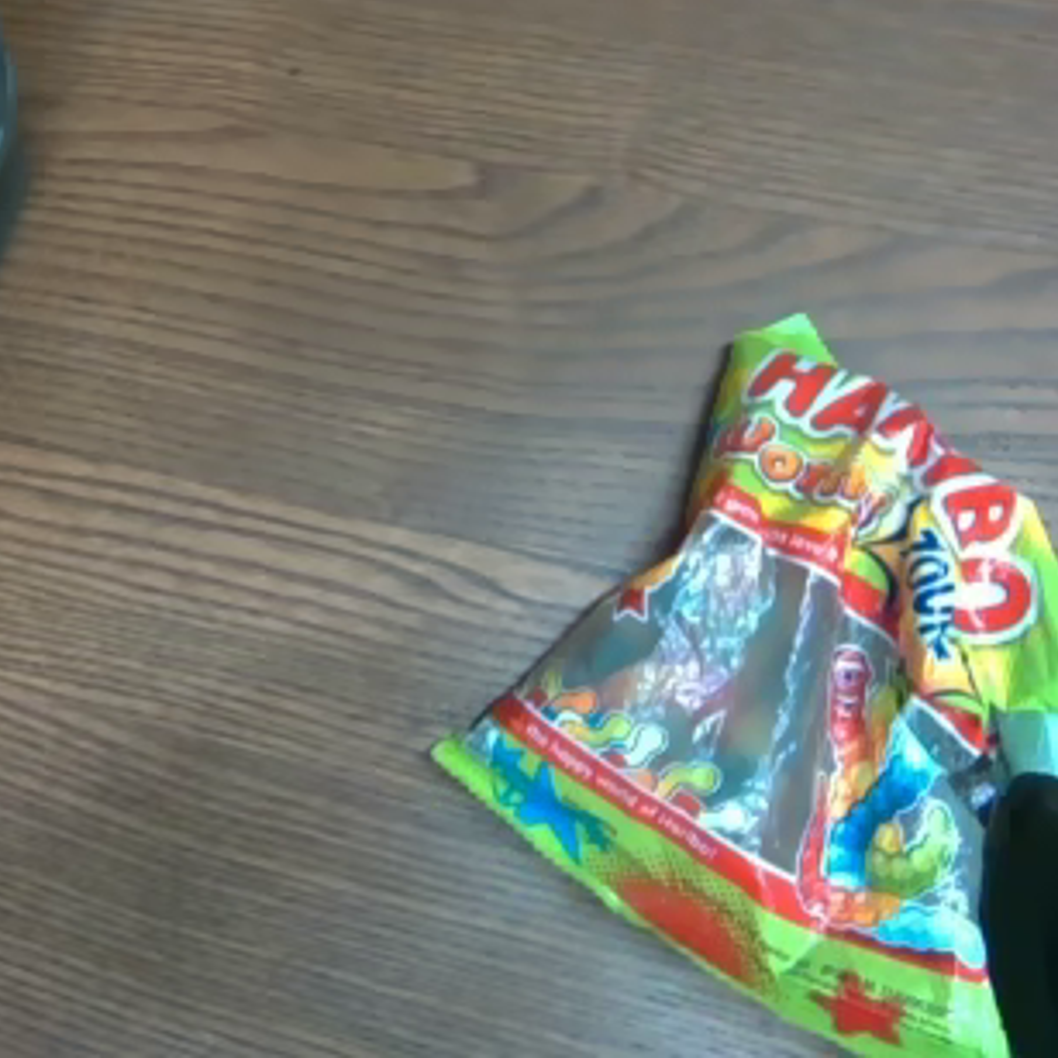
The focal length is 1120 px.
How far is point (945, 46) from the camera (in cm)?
36.0
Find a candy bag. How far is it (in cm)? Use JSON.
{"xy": [811, 732], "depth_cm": 26.5}
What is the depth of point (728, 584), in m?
0.278
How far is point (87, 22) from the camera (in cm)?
39.4
